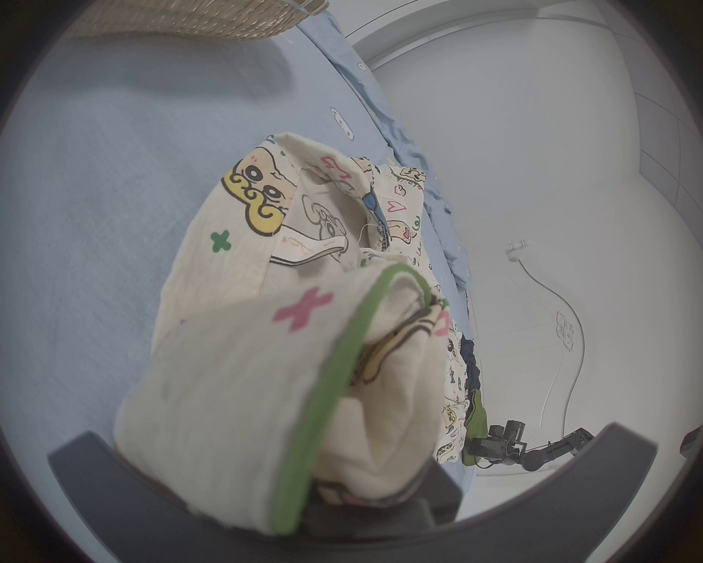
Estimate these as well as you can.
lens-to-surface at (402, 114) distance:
1.06m
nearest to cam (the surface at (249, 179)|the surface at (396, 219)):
the surface at (249, 179)
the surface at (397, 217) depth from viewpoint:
0.19m
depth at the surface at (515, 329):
0.84m
